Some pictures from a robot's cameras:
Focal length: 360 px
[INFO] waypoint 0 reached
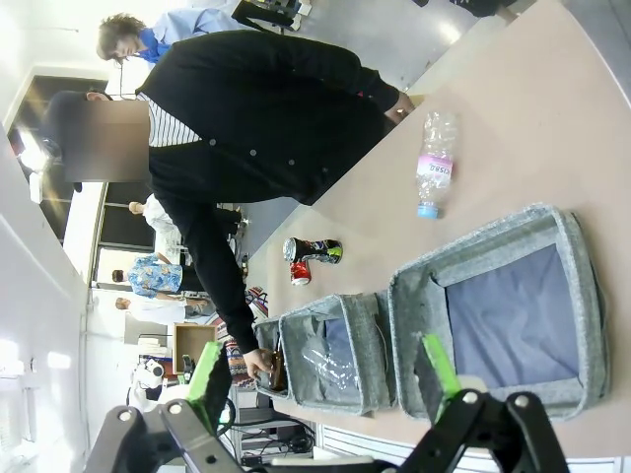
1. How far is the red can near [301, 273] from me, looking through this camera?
96.6 cm
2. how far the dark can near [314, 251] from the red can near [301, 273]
16.1 cm
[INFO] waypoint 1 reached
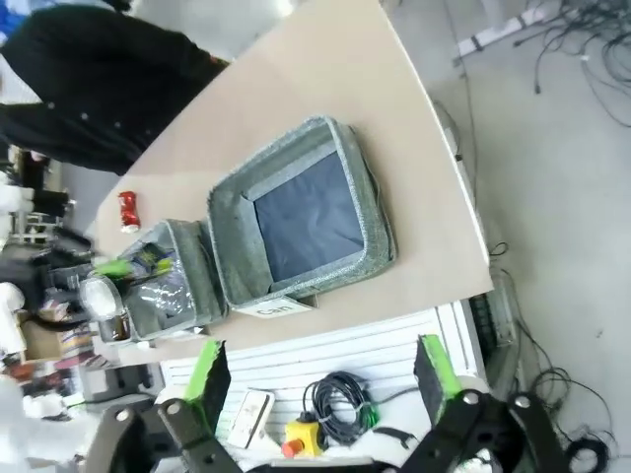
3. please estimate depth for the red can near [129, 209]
95.0 cm
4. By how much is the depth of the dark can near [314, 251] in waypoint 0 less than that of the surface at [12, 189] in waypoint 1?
221.5 cm
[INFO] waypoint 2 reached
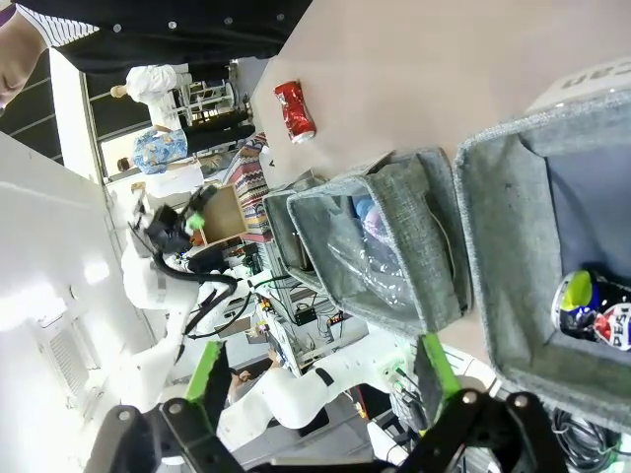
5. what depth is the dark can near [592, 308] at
21.5 cm
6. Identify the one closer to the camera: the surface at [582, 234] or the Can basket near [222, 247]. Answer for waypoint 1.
the Can basket near [222, 247]
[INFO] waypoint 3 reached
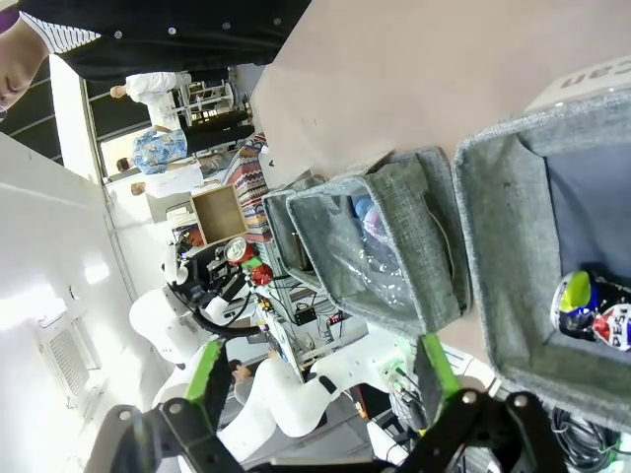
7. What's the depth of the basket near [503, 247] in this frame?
29.7 cm
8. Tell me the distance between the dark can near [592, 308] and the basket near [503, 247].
10.4 cm
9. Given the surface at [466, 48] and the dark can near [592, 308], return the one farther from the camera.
the surface at [466, 48]
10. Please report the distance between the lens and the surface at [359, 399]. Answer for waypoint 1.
65.9 cm
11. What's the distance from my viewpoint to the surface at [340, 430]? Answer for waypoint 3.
303.1 cm
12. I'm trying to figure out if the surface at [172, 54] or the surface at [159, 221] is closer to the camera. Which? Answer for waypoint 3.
the surface at [172, 54]
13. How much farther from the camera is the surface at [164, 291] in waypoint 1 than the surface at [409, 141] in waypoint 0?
16.6 cm
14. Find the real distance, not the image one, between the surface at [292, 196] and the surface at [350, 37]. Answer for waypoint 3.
26.5 cm
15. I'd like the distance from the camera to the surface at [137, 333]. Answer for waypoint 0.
512.7 cm
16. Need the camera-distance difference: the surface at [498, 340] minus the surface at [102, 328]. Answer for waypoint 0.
-450.5 cm
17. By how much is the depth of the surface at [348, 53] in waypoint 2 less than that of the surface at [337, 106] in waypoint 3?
9.1 cm
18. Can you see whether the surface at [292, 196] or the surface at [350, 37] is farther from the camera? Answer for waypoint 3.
the surface at [292, 196]
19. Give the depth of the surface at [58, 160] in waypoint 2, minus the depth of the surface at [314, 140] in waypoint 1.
396.2 cm
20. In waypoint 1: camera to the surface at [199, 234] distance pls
71.9 cm
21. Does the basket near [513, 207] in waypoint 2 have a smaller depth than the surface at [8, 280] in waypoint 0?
yes
